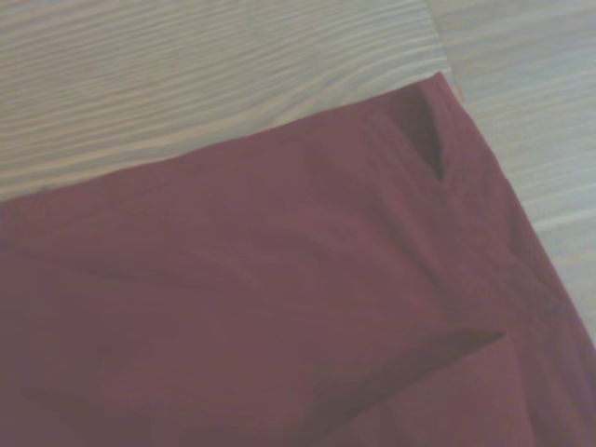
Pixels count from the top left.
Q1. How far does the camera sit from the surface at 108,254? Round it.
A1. 16 centimetres.

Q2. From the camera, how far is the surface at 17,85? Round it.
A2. 18 centimetres.

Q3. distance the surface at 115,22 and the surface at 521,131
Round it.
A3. 13 centimetres.

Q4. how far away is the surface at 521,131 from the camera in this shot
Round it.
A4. 17 centimetres.

